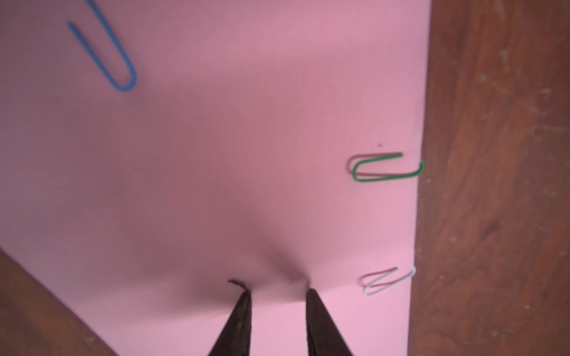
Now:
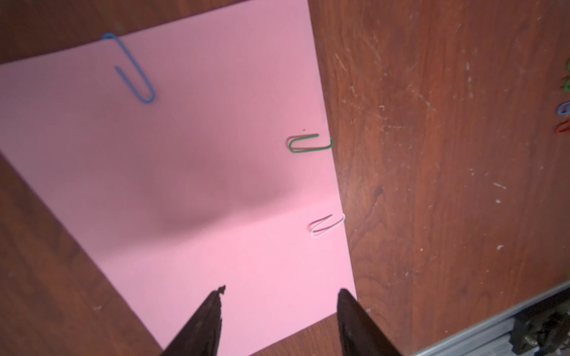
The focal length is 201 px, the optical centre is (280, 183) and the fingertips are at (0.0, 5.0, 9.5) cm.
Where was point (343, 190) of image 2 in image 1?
[437, 224]
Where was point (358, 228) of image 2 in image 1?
[446, 274]
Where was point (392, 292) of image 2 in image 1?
[468, 352]
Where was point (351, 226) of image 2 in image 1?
[437, 272]
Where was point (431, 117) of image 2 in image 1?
out of view
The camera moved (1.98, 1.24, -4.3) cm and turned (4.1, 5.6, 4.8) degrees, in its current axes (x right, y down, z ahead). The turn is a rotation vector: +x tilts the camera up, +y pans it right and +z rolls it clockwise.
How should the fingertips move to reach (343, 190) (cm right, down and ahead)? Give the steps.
Same point in image 1: (437, 224)
Lens distortion: small
With the camera's turn undone = (437, 224) rotated by (-4.1, -5.6, -4.8) degrees = (413, 224)
Parallax in x = 413 - 343 = 70 px
Pixels from centre = 413 - 280 = 133 px
Depth = (focal length · move right - pixels from centre · move ahead) / parallax = (201 · 1.98 - 133 · (-4.3)) / 70 = (397.98 - (-571.9)) / 70 = 969.88 / 70 = 13.9 cm
Right of the camera = (x - centre x) · depth / focal length = (343 - 280) · 13.9 / 201 = 4.4 cm
Down from the camera = (y - centre y) · depth / focal length = (190 - 183) · 13.9 / 201 = 0.5 cm
Offset = (right, down, depth) - fingertips = (4.4, 0.5, 13.9) - (0.0, 5.0, 9.5) = (4.4, -4.5, 4.4) cm
Is that point where the fingertips would close? no
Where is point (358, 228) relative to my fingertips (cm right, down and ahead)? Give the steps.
Same point in image 1: (446, 274)
Lens distortion: small
With the camera's turn undone = (446, 274) rotated by (-4.1, -5.6, -4.8) degrees = (427, 271)
Parallax in x = 427 - 358 = 69 px
Pixels from centre = 427 - 280 = 147 px
Depth = (focal length · move right - pixels from centre · move ahead) / parallax = (201 · 1.98 - 147 · (-4.3)) / 69 = (397.98 - (-632.1)) / 69 = 1030.08 / 69 = 14.9 cm
Right of the camera = (x - centre x) · depth / focal length = (358 - 280) · 14.9 / 201 = 5.8 cm
Down from the camera = (y - centre y) · depth / focal length = (228 - 183) · 14.9 / 201 = 3.3 cm
Offset = (right, down, depth) - fingertips = (5.8, 3.3, 14.9) - (0.0, 5.0, 9.5) = (5.8, -1.7, 5.4) cm
Is that point where the fingertips would close? no
